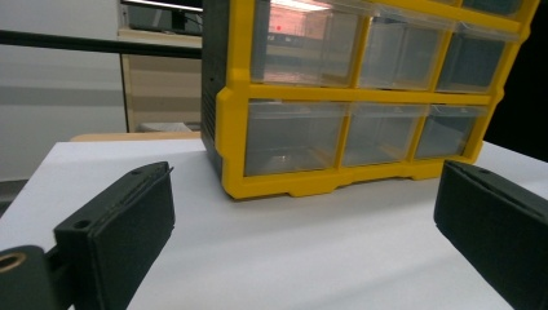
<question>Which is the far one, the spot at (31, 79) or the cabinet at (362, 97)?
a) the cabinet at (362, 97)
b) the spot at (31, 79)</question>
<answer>b</answer>
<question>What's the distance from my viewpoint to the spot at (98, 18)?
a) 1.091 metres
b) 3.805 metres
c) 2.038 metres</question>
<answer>a</answer>
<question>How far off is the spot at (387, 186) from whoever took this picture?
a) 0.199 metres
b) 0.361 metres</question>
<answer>b</answer>
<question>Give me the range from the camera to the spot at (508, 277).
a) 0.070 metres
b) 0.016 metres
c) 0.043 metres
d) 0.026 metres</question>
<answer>a</answer>
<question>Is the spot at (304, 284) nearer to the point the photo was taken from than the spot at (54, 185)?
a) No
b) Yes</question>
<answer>b</answer>
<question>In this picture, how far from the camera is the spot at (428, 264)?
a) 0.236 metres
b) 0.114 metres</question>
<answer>a</answer>
